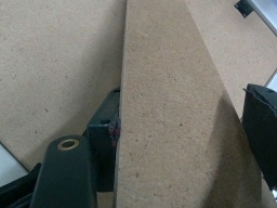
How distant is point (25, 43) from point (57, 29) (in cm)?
2.3

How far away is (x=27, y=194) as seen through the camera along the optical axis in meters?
0.066

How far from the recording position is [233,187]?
7.0 centimetres

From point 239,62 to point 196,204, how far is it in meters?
0.172

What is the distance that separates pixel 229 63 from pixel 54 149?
0.572 feet

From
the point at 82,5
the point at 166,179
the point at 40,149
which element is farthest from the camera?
the point at 82,5

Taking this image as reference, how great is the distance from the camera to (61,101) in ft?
0.497

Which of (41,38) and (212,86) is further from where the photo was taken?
(41,38)

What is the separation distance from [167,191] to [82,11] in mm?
154

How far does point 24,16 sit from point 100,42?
0.051 meters

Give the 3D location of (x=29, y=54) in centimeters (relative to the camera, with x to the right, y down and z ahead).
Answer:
(-6.8, -3.2, 15.7)

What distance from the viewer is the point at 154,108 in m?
0.083

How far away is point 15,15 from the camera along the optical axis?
0.163 m

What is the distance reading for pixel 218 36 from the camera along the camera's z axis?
20.8cm

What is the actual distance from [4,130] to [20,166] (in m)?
0.024

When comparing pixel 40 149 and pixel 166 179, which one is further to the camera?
pixel 40 149

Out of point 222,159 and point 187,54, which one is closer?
point 222,159

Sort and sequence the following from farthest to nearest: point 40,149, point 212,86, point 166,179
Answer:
1. point 40,149
2. point 212,86
3. point 166,179

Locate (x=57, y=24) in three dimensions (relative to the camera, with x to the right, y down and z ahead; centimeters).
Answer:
(-5.5, -5.6, 16.9)

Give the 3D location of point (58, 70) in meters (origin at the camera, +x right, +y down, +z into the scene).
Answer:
(-0.051, -0.022, 0.158)

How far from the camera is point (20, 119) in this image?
0.143 meters

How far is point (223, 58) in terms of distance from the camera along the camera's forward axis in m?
0.199

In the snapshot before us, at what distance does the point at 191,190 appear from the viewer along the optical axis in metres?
0.065
